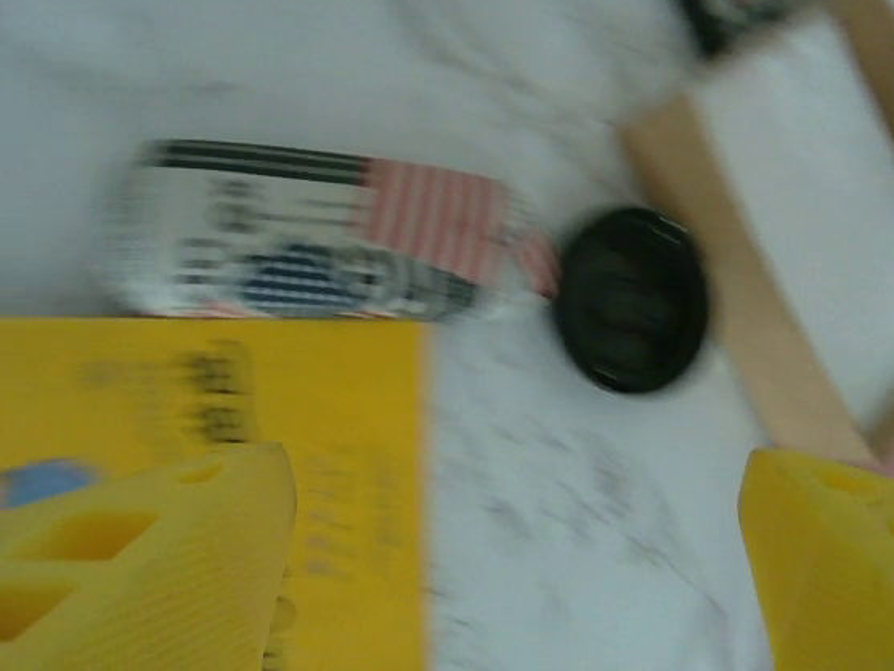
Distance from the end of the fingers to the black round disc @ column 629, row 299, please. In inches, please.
8.3
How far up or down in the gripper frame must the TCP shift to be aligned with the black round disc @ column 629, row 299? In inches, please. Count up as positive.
-3.2
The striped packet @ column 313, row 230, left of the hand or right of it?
left
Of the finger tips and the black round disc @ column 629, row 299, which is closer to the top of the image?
the black round disc @ column 629, row 299
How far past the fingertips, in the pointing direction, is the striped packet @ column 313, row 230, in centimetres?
11.9
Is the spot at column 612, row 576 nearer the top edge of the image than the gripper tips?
no
